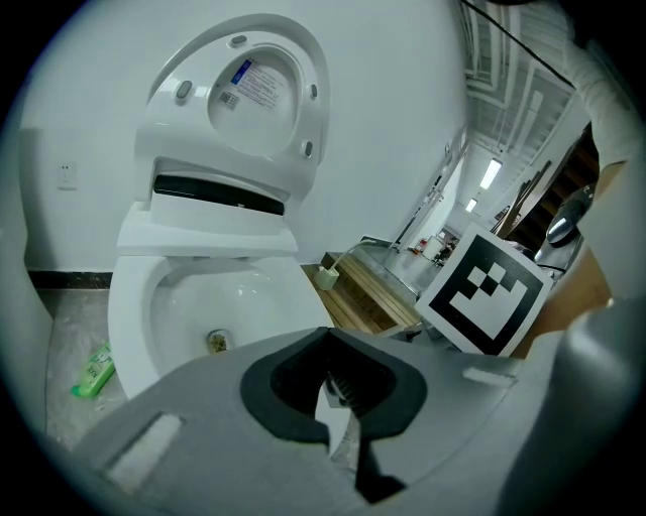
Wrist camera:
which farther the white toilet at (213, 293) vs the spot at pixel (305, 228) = spot at pixel (305, 228)
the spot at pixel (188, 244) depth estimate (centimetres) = 22.5
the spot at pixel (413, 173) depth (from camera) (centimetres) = 114.6
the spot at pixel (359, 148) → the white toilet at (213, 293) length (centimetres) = 85.5
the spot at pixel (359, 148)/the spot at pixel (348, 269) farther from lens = spot at pixel (348, 269)
